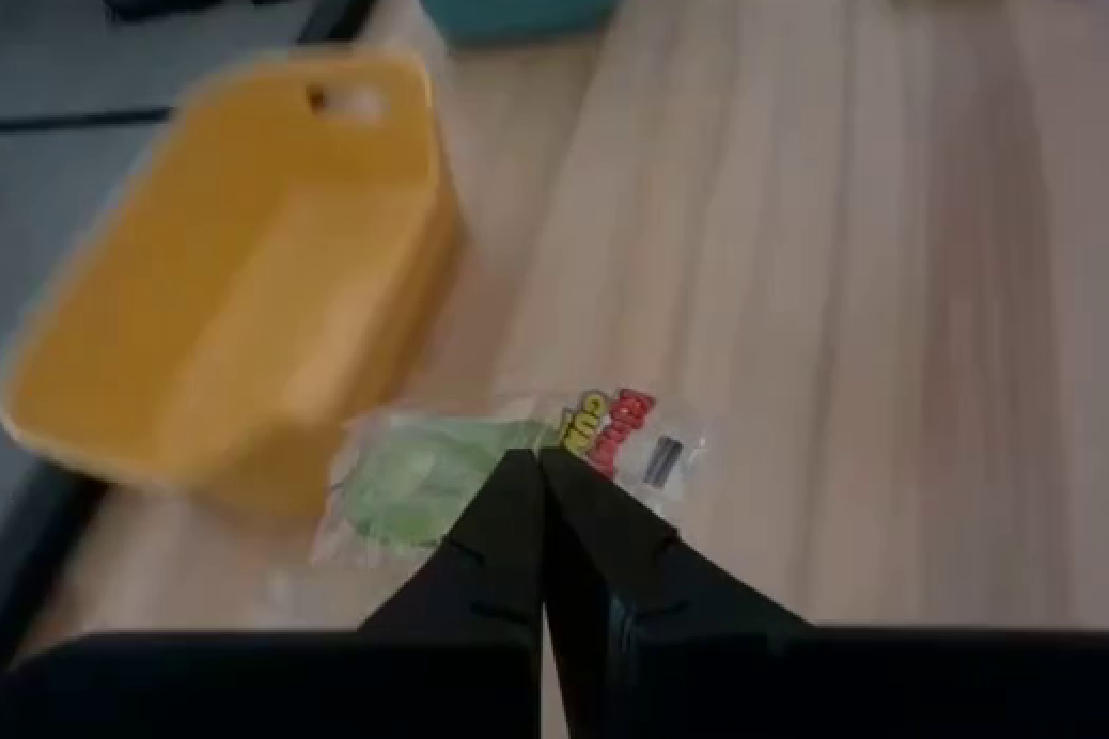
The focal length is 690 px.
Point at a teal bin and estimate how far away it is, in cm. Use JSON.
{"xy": [490, 5], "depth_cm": 28.9}
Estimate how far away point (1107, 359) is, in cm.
16.2
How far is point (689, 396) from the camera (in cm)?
19.3
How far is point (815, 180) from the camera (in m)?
0.21
